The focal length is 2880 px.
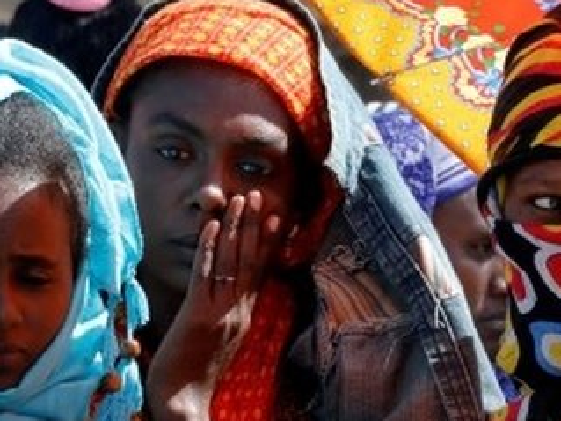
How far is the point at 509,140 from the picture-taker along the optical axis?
3876 mm

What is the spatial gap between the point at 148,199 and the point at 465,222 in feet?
3.90

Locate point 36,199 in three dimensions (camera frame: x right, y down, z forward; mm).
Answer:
(-357, -16, 4204)

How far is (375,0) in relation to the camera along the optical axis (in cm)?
470

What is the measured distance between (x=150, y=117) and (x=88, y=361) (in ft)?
2.45

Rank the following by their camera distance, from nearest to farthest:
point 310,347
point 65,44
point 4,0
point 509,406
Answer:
point 509,406
point 310,347
point 65,44
point 4,0

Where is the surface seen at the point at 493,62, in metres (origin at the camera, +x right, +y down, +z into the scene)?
(0.34, -0.23, 4.61)

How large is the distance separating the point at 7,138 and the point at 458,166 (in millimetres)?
1861

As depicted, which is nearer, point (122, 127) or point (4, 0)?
point (122, 127)

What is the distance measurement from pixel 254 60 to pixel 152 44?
0.22 m

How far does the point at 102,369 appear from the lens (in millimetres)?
4228

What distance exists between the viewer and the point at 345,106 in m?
4.82

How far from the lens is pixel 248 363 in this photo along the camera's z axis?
465 centimetres

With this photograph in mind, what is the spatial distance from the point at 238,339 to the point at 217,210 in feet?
0.79

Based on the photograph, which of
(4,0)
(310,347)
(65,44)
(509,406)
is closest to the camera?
(509,406)

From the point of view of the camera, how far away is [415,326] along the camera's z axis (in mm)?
4546

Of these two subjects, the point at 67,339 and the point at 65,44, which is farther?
the point at 65,44

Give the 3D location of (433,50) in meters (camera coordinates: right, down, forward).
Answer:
(0.24, -0.26, 4.65)

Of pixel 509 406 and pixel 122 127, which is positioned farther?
pixel 122 127

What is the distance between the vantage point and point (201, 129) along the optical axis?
4.76 meters

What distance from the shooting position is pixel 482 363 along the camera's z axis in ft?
15.0

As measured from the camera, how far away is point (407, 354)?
4.54m

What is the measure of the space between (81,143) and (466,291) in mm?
1623
